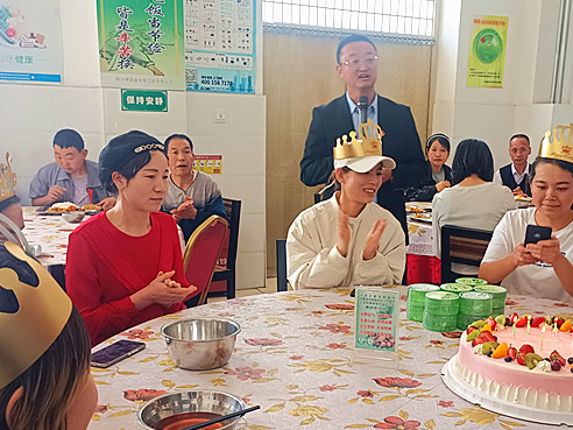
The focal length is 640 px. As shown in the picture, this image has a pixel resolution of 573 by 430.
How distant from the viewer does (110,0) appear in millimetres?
4921

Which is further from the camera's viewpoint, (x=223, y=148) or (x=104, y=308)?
(x=223, y=148)

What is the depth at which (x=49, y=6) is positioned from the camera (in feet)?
16.6

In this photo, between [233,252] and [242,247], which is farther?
[242,247]

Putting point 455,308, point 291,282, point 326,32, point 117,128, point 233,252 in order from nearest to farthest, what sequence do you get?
point 455,308 → point 291,282 → point 233,252 → point 117,128 → point 326,32

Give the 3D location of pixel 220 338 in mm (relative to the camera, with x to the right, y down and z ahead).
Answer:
(-163, 308, 1589)

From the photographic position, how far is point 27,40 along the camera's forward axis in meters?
5.02

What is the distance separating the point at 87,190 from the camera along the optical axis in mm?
4828

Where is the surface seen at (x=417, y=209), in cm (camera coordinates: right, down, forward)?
(98, -4, 475)

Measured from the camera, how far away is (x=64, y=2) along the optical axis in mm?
5090

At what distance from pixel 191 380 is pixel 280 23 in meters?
5.06

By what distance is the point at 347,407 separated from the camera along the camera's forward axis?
1.39m

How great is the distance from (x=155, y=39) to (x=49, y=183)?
135 centimetres

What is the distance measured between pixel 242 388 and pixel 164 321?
1.84 feet

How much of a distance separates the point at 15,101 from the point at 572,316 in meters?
4.33

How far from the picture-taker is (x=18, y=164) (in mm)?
5074

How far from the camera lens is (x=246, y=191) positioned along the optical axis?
5589 mm

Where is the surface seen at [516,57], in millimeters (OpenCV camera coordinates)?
(2378, -1620, 6576)

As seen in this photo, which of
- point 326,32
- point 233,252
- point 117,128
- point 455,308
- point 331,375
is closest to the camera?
point 331,375

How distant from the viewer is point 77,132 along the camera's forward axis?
200 inches

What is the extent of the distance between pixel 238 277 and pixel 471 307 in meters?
3.93

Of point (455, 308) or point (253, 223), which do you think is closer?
point (455, 308)

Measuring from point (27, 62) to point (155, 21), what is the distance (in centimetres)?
99
